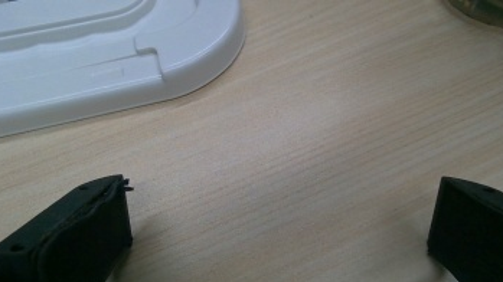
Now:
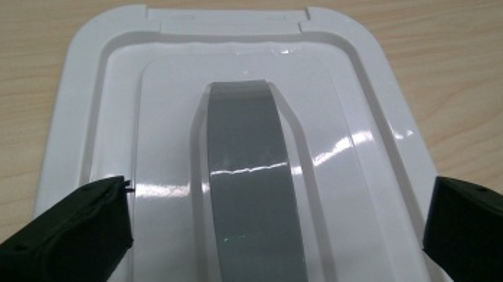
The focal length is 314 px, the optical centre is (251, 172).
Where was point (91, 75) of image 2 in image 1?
out of view
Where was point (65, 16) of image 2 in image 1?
out of view
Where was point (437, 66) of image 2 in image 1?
out of view
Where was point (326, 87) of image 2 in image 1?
out of view
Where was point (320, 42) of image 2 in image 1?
out of view
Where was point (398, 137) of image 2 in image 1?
out of view
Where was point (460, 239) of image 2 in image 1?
on the gripper
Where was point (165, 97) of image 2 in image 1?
out of view
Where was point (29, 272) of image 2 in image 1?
on the gripper
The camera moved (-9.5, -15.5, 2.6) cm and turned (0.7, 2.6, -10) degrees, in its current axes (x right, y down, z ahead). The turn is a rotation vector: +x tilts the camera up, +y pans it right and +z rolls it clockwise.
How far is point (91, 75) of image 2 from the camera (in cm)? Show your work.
Same point in image 1: out of view, so can't triangulate
Depth ≈ 15.3 cm
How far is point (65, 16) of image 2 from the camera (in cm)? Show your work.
Same point in image 1: out of view, so can't triangulate
Depth ≈ 17.8 cm
